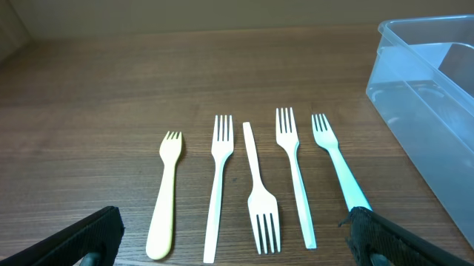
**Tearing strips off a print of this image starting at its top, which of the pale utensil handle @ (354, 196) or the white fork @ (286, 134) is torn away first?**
the white fork

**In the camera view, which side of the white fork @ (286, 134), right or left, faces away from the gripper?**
right

